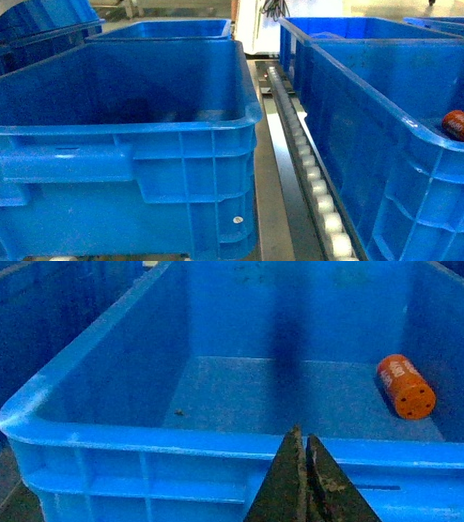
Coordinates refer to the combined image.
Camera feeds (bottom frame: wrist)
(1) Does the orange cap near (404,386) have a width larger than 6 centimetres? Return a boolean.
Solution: false
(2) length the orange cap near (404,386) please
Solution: Along its longest axis, the orange cap near (404,386) measures 8.6 centimetres.
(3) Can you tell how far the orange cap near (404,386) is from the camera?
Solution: From the lens, the orange cap near (404,386) is about 47.1 centimetres away.
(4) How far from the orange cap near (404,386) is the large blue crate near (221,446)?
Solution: Measured in 3D, the distance from the large blue crate near (221,446) to the orange cap near (404,386) is 35.4 centimetres.
